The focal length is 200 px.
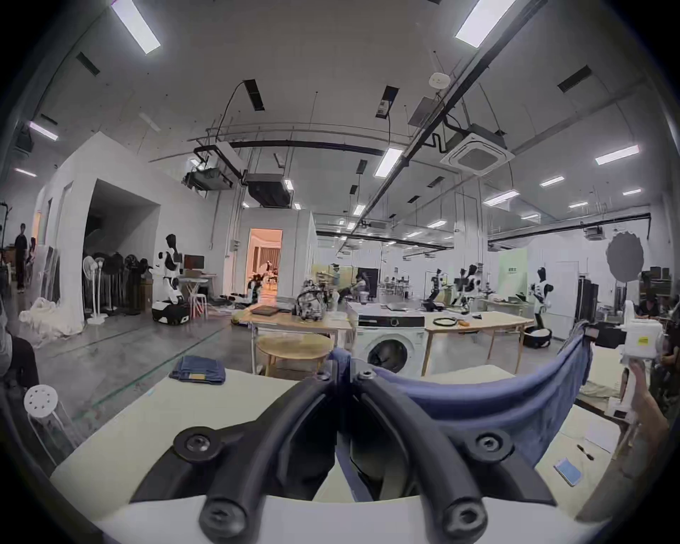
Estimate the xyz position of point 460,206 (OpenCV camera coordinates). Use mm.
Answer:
(4398, -2412, 6275)

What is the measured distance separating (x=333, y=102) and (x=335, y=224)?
18.484 feet

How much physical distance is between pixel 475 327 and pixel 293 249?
558.3 cm

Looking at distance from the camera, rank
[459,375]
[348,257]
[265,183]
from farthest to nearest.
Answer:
[348,257], [265,183], [459,375]

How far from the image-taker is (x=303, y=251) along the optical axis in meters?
6.33

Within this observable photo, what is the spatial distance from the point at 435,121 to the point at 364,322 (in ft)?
10.53

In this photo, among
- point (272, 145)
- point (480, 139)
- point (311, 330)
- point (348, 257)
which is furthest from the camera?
point (348, 257)

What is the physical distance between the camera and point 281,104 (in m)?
3.86

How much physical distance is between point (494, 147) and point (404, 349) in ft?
10.77

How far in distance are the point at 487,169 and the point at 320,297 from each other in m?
3.79

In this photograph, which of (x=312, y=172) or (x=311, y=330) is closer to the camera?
(x=311, y=330)

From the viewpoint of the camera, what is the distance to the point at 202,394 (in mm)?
629

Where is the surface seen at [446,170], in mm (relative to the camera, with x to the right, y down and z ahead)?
(3957, -3816, 6277)

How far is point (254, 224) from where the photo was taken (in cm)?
613.9

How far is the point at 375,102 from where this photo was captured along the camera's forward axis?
3.74 meters

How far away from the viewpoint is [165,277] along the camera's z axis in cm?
261.3

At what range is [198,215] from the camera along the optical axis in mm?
4748

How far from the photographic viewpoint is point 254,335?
1694 millimetres

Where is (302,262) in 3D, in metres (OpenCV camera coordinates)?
(-1.185, -0.330, 6.311)

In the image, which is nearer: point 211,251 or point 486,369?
point 486,369

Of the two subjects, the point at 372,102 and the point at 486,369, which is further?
the point at 372,102

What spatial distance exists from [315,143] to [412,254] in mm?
6371

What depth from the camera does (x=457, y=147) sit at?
2.50 m
